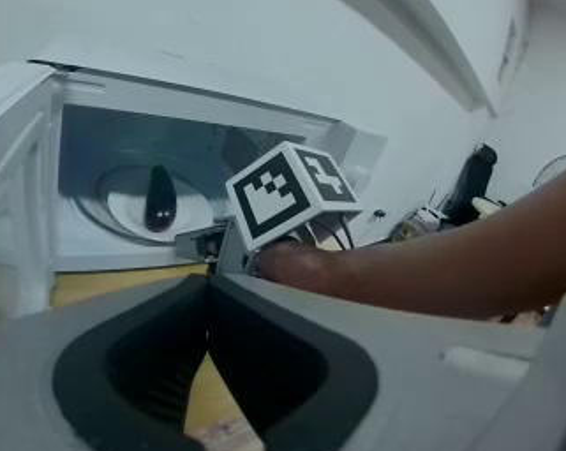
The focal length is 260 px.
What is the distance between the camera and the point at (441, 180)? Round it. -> 2.59m
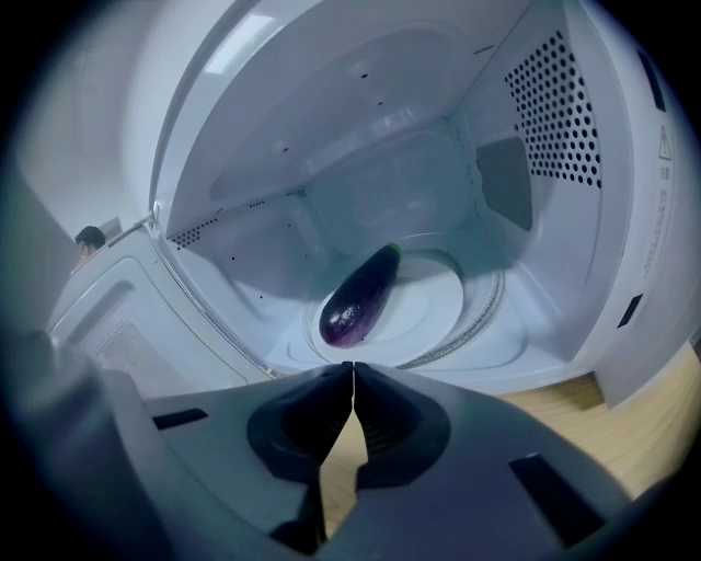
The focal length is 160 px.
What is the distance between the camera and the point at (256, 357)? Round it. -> 0.18m
